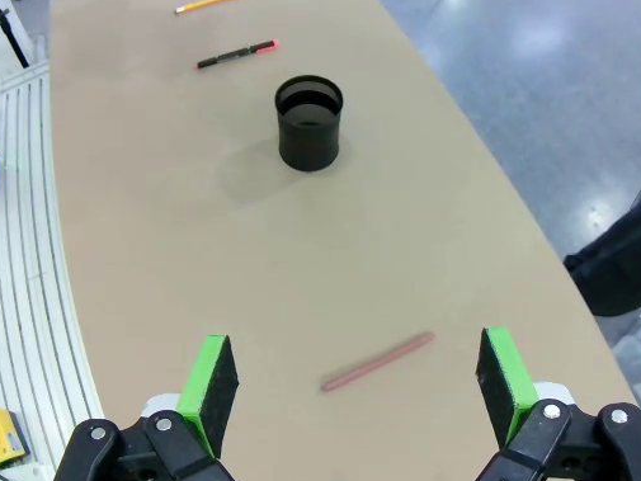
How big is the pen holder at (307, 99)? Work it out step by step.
Real size ≈ 12.3 cm
Edges: (309, 75), (309, 170)
Size in the image = 170 - 75 = 95 px
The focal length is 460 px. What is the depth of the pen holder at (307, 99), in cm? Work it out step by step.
Depth = focal length · real size / size in the image = 460 · 12.3 / 95 = 59.6 cm
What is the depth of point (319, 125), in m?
0.527
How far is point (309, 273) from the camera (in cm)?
54.4
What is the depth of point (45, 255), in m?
0.653
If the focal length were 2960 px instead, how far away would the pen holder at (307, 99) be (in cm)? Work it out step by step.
Depth = focal length · real size / size in the image = 2960 · 12.3 / 95 = 383.2 cm
